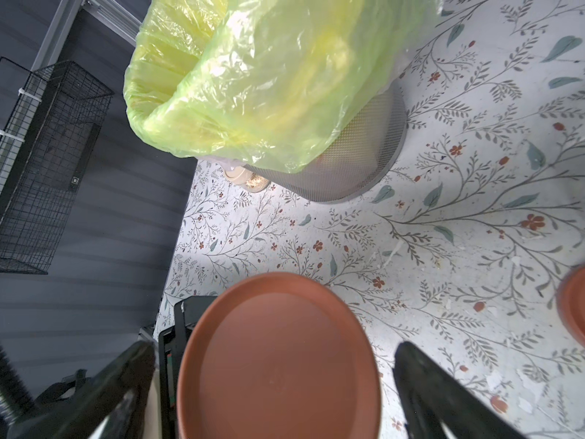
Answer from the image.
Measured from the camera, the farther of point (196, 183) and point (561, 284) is point (196, 183).
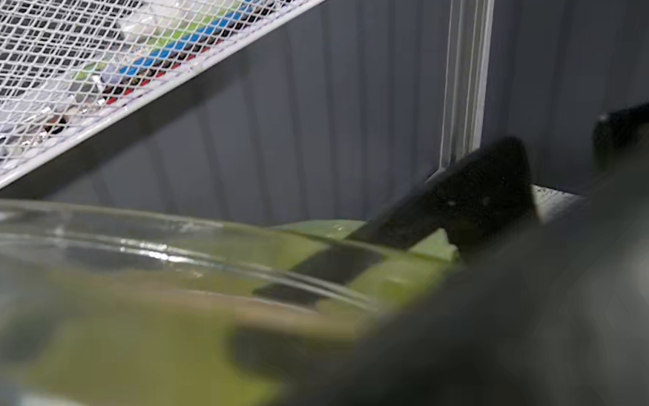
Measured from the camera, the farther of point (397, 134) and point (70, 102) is point (397, 134).
